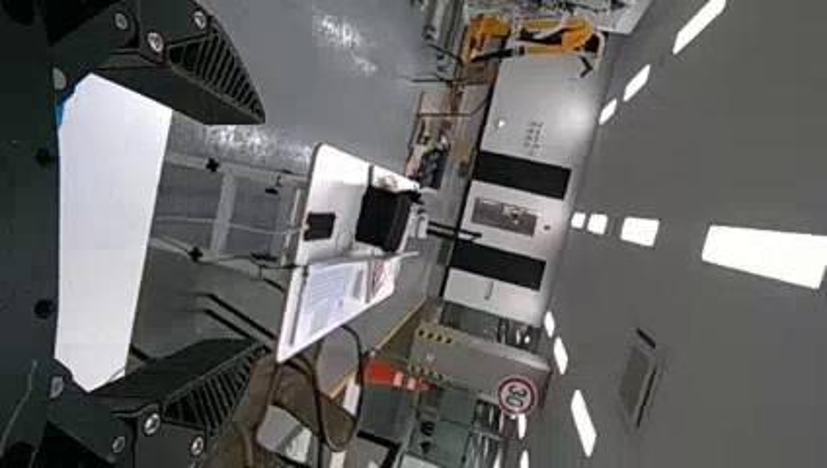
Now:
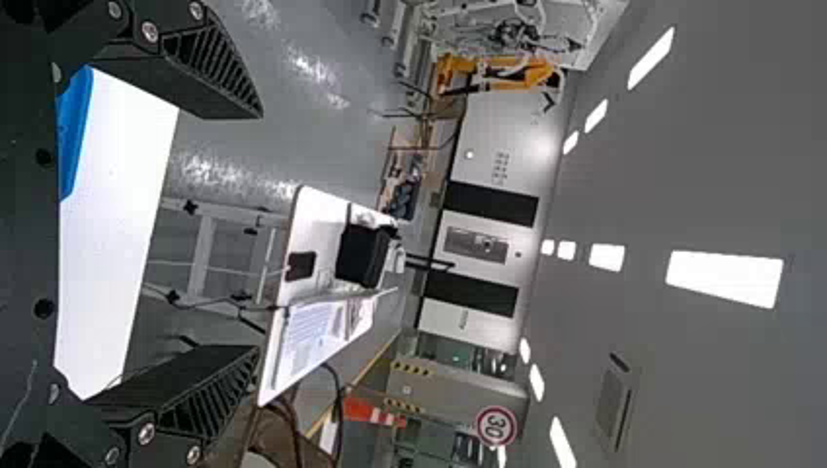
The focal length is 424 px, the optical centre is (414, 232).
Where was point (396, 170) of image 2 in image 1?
[424, 137]
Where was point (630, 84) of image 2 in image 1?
[677, 48]
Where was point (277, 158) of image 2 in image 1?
[303, 121]
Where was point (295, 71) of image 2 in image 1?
[320, 31]
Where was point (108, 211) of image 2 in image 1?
[111, 154]
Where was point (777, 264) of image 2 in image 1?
[823, 241]
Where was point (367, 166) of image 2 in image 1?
[394, 133]
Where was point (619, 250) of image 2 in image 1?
[652, 225]
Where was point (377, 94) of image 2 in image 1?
[405, 57]
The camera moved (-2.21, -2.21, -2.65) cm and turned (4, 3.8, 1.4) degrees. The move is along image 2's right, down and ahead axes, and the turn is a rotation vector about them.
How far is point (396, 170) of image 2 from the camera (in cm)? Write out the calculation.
In image 1: (424, 137)
Lens distortion: small
Without the rotation = (424, 137) rotated by (-4, -3.8, -1.4) degrees = (394, 168)
Shift in x = 394 - 396 = -2 px, too small to triangulate
Depth by eye ≈ 495.6 cm
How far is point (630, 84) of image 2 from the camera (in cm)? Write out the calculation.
In image 1: (677, 48)
Lens distortion: small
Without the rotation = (677, 48) rotated by (-4, -3.8, -1.4) degrees = (629, 83)
Shift in x = 629 - 630 = -1 px, too small to triangulate
Depth by eye ≈ 569.8 cm
